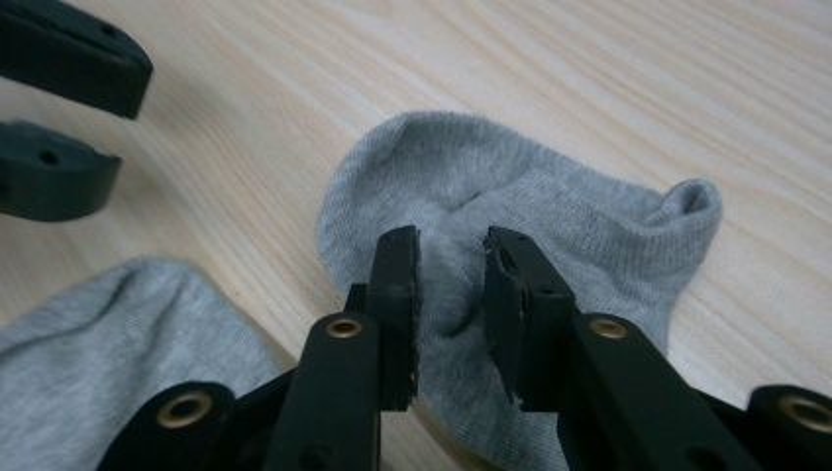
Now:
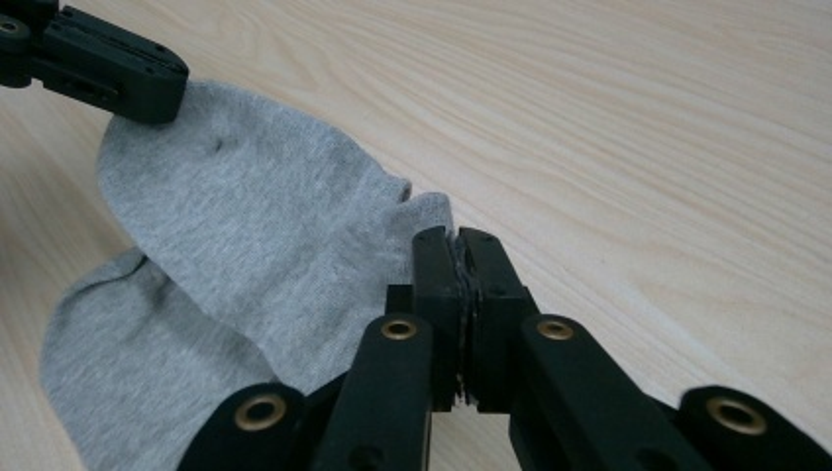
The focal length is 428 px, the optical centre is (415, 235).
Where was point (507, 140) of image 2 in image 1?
[704, 131]
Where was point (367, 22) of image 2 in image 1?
out of view
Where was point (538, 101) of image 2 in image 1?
[749, 67]
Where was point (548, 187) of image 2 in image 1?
[781, 222]
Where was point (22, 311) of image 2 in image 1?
out of view
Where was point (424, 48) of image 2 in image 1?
out of view
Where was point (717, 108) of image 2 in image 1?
out of view
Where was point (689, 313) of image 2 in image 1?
out of view
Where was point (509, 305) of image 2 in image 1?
on the gripper
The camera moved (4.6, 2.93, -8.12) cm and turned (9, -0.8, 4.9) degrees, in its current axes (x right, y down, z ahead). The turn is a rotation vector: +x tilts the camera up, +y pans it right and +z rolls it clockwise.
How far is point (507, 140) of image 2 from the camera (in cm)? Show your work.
In image 1: (704, 131)
Lens distortion: small
Corrected for the turn = (704, 131) rotated by (-9, 0.8, -4.9) degrees = (697, 176)
Disparity in x = 697 - 507 = 190 px
Pixels from centre = 697 - 415 = 282 px
Depth = (focal length * move right - pixels from centre * move ahead) / disparity = (428 * 4.6 - 282 * (-8.12)) / 190 = (1968.8 - (-2289.84)) / 190 = 4258.64 / 190 = 22.4 cm
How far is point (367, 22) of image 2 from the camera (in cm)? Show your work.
In image 1: out of view, so can't triangulate
Depth by eye ~ 28.7 cm
